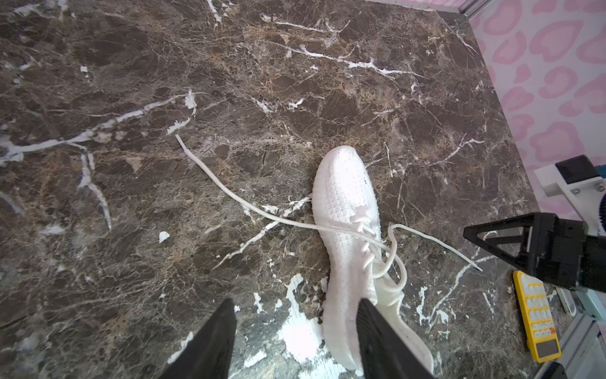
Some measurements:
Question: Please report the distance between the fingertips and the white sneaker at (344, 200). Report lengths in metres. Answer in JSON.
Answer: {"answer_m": 0.168}

